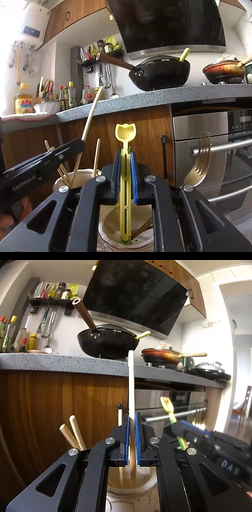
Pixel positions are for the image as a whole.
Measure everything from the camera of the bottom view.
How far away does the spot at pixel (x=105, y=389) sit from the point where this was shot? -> 368 mm
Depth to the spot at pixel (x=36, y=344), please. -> 646 mm
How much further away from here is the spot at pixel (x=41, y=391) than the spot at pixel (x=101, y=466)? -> 221 mm
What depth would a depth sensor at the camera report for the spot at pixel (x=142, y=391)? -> 433 mm
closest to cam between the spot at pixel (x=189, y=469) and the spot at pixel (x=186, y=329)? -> the spot at pixel (x=189, y=469)
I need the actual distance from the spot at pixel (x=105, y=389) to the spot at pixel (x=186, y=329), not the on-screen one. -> 1408 mm
